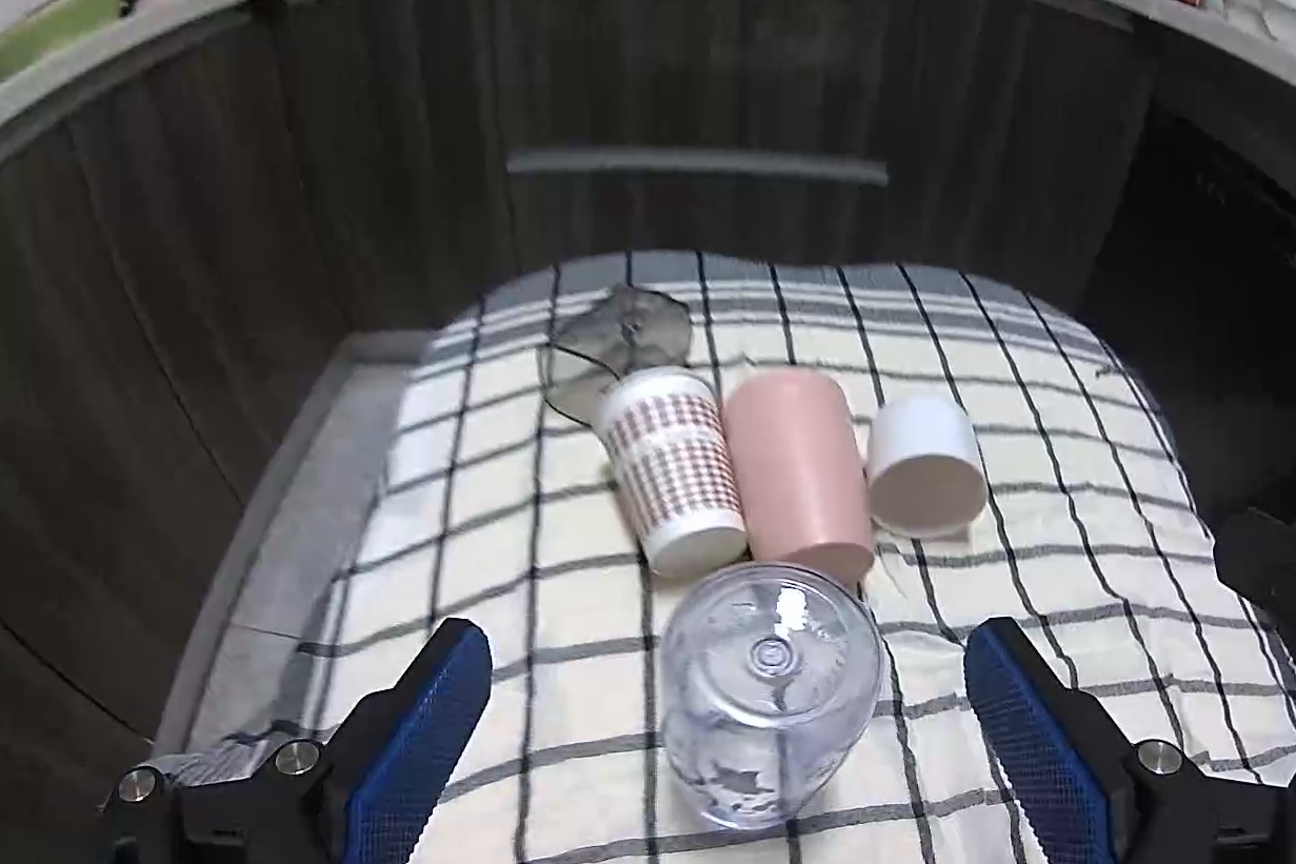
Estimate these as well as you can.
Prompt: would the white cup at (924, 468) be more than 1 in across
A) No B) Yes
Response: B

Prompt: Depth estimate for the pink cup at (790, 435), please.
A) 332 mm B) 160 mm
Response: A

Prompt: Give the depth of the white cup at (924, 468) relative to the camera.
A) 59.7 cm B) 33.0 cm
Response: B

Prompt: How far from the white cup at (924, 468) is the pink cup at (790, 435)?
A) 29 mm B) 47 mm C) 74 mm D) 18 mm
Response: C

